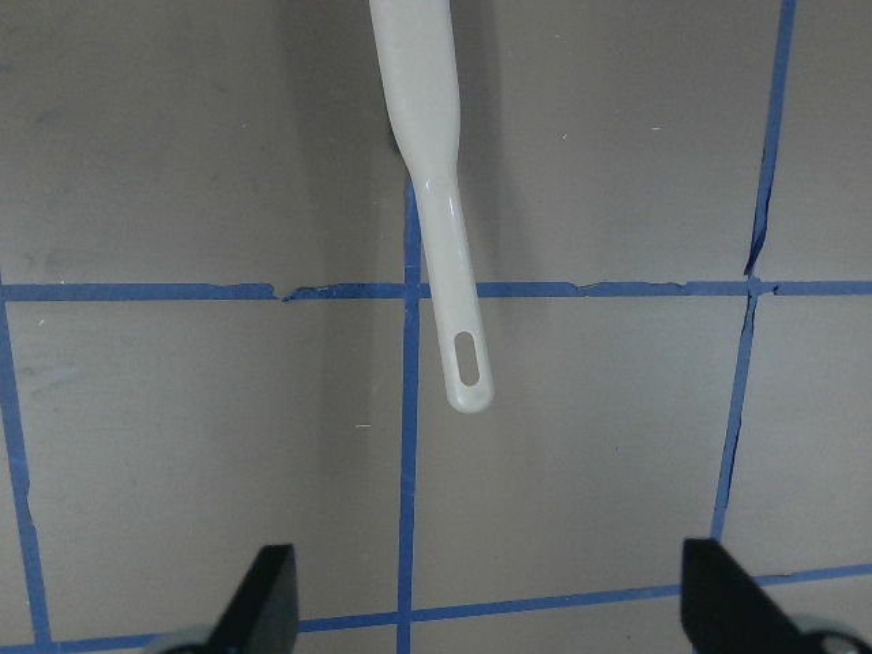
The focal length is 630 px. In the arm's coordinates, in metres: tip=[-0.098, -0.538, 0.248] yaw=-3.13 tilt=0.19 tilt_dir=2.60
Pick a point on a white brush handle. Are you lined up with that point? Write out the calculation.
White brush handle: at (413, 27)
Spot straight below the gripper: (394, 345)
Gap right in the picture ≈ 0.008 m
Gap up in the picture ≈ 0.173 m
Picture right, in the arm's axes = (cos(yaw), sin(yaw)) = (cos(-3.13), sin(-3.13)) = (-1.000, -0.012)
Picture up, in the arm's axes = (-sin(yaw), cos(yaw)) = (0.012, -1.000)
Move = gap right × picture right + gap up × picture up = 0.008 × (-1.000, -0.012) + 0.173 × (0.012, -1.000) = (-0.006, -0.173) m
New position = tip + move = (-0.098, -0.538) + (-0.006, -0.173) = (-0.104, -0.711) m
Length of the move = √((-0.006)² + (-0.173)²) = 0.173 m
Lined up (within 0.02 m)? 0.173 ≥ 0.02, so no
